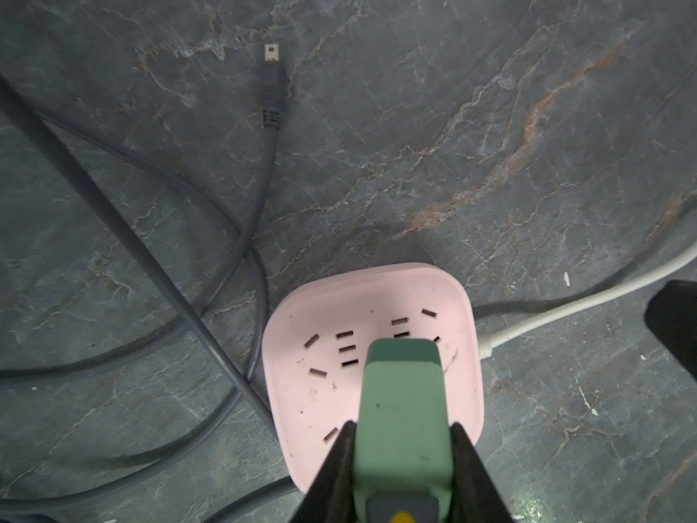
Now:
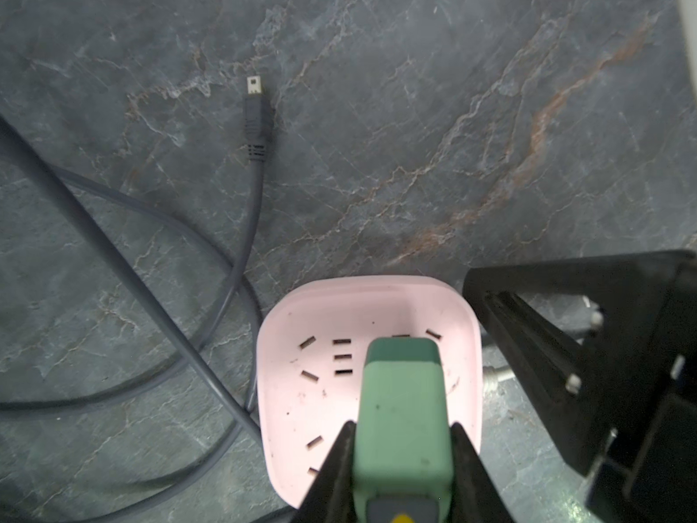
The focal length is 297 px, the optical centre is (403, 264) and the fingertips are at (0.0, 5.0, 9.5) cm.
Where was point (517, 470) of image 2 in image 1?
[503, 437]
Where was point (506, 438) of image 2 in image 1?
[494, 407]
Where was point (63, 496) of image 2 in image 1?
[34, 475]
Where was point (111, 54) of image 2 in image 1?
[119, 5]
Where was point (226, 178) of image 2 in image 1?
[236, 143]
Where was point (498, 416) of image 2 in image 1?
[488, 385]
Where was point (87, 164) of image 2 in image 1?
[86, 117]
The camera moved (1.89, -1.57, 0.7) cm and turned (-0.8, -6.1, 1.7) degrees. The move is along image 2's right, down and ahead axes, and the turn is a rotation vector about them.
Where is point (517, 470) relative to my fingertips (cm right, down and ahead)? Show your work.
Match in image 1: (503, 437)
Lens distortion: small
With the camera's turn undone = (503, 437) rotated by (0.8, 6.1, -1.7) degrees = (544, 435)
Disparity in y = 435 − 470 = -35 px
Pixels from centre = 435 − 264 = 171 px
Depth = (focal length × move down − pixels from centre × move ahead) ÷ disparity = (297 × (-1.57) − 171 × 0.7) ÷ (-35) = (-466.29 − 119.7) ÷ (-35) = -585.99 ÷ (-35) = 16.7 cm
Right of the camera ≈ 6.4 cm
Down from the camera ≈ 10.9 cm
From the fingertips = (right, down, depth) − fingertips = (6.4, 10.9, 16.7) − (0.0, 5.0, 9.5) = (6.4, 5.9, 7.2) cm
Would the fingertips close on that exact spot? no
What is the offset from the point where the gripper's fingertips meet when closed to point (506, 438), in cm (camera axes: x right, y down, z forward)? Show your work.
Match in image 1: (494, 407)
Lens distortion: small
With the camera's turn undone = (494, 407) rotated by (0.8, 6.1, -1.7) degrees = (534, 404)
Disparity in y = 404 − 438 = -34 px
Pixels from centre = 404 − 264 = 140 px
Depth = (focal length × move down − pixels from centre × move ahead) ÷ disparity = (297 × (-1.57) − 140 × 0.7) ÷ (-34) = (-466.29 − 98) ÷ (-34) = -564.29 ÷ (-34) = 16.6 cm
Right of the camera ≈ 5.8 cm
Down from the camera ≈ 9.1 cm
From the fingertips = (right, down, depth) − fingertips = (5.8, 9.1, 16.6) − (0.0, 5.0, 9.5) = (5.8, 4.1, 7.1) cm
Would the fingertips close on that exact spot? no
